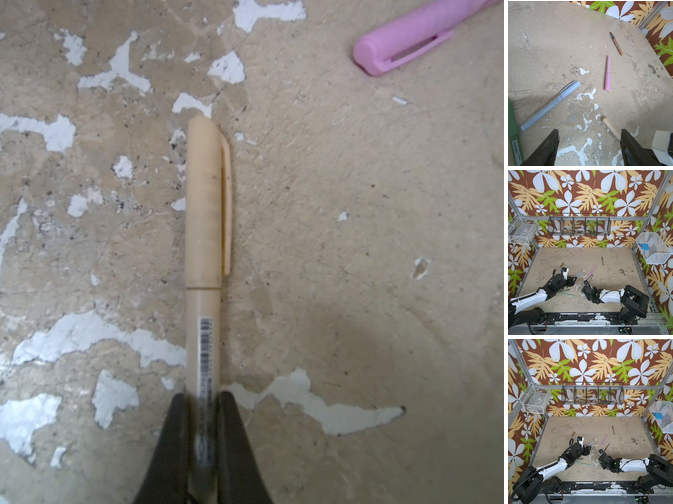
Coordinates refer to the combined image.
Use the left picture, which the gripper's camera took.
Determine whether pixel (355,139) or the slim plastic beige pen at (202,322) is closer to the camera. the slim plastic beige pen at (202,322)
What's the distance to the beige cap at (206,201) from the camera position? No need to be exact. roughly 4 in
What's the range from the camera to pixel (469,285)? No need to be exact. roughly 5 in
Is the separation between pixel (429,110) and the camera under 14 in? yes
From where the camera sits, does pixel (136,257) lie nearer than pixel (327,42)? yes
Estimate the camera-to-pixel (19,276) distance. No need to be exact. roughly 3 in
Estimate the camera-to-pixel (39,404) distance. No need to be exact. roughly 3 in
